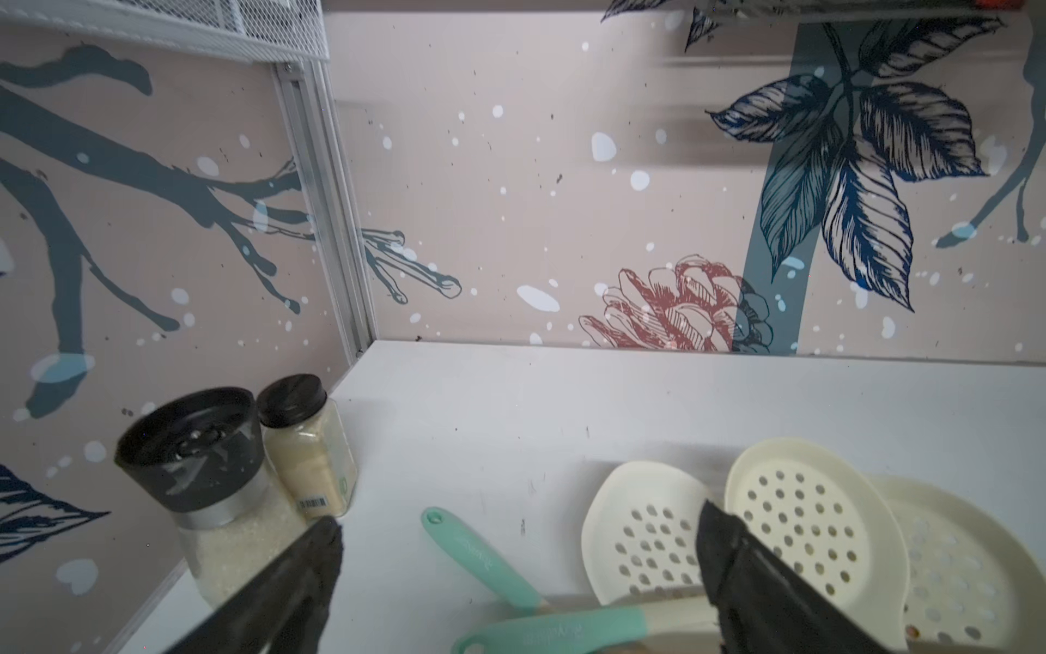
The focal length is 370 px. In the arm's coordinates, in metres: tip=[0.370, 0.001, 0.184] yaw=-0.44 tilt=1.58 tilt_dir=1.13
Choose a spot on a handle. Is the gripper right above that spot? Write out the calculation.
Handle: at (455, 539)
Going straight down, the gripper lands: below the image
Offset right in the image ≈ -0.049 m
Offset up in the image ≈ 0.114 m
Image right, in the arm's axes = (cos(yaw), sin(yaw)) = (cos(-0.44), sin(-0.44)) = (0.905, -0.426)
Image up, in the arm's axes = (-sin(yaw), cos(yaw)) = (0.426, 0.905)
Move = offset right · image right + offset up · image up = -0.049 · (0.905, -0.426) + 0.114 · (0.426, 0.905) = (0.004, 0.124) m
Target = tip + move = (0.370, 0.001) + (0.004, 0.124) = (0.374, 0.125) m
Length of the move = √(0.004² + 0.124²) = 0.124 m
Lined up (within 0.02 m)? 0.124 ≥ 0.02, so no
